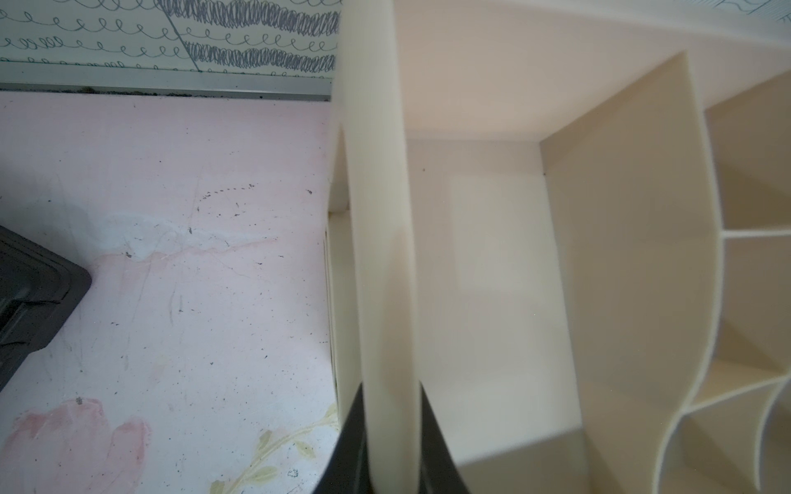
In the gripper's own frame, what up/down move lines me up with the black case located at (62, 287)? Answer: Down by 0.047 meters
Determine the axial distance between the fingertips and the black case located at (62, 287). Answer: 0.124 meters
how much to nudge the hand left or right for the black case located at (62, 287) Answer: Left by 0.269 meters
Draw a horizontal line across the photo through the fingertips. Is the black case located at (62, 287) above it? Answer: Yes
